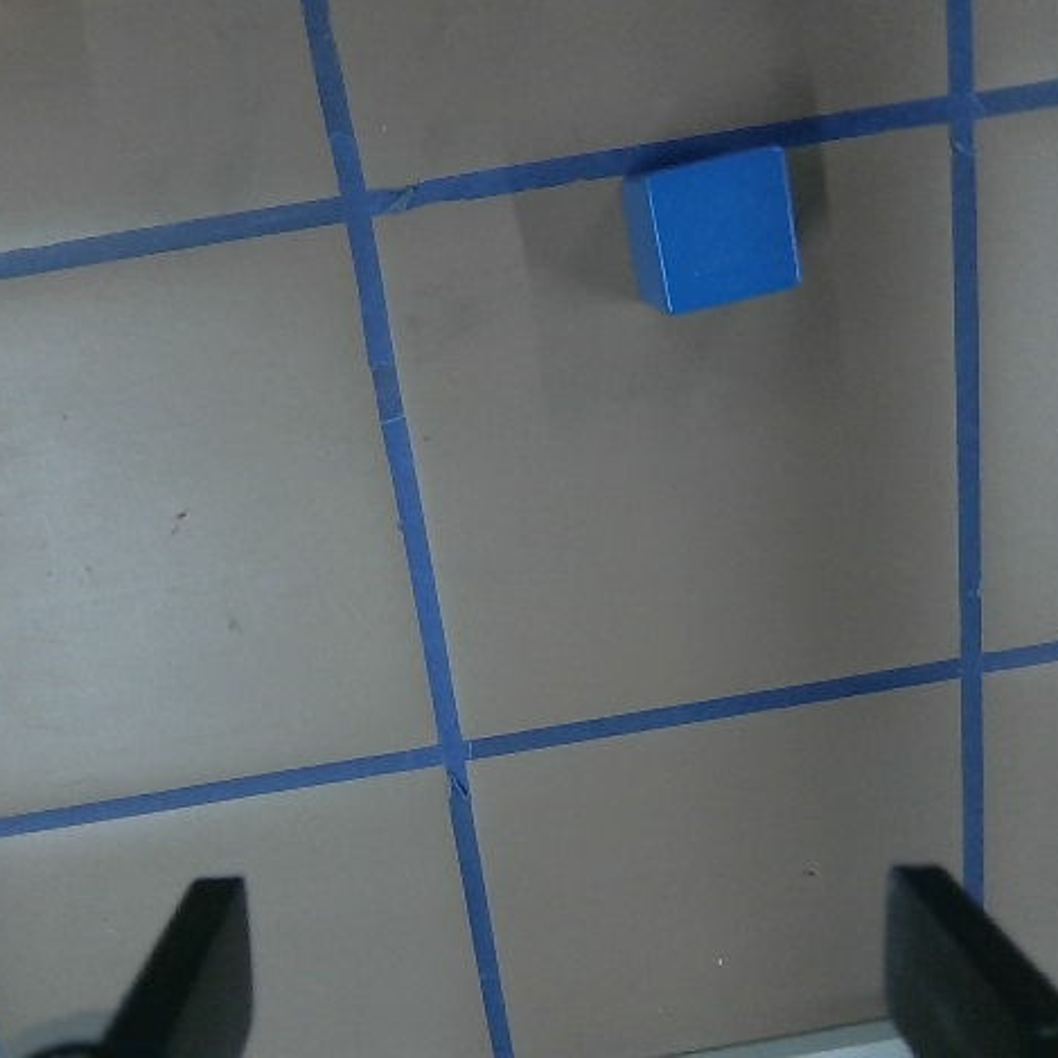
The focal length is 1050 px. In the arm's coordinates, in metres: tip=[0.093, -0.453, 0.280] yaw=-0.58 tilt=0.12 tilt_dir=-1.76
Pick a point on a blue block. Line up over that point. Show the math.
Blue block: pixel (711, 224)
Going straight down, the gripper lands at: (479, 500)
Error right in the picture ~ 0.082 m
Error up in the picture ~ 0.108 m
Picture right, in the arm's axes = (cos(yaw), sin(yaw)) = (cos(-0.58), sin(-0.58)) = (0.836, -0.548)
Picture up, in the arm's axes = (-sin(yaw), cos(yaw)) = (0.548, 0.836)
Move = error right * picture right + error up * picture up = 0.082 * (0.836, -0.548) + 0.108 * (0.548, 0.836) = (0.128, 0.045) m
Goal = tip + move = (0.093, -0.453) + (0.128, 0.045) = (0.221, -0.408) m
Distance to move = sqrt(0.128**2 + 0.045**2) = 0.136 m
Already lined up (within 0.02 m)? 0.136 >= 0.02, so no
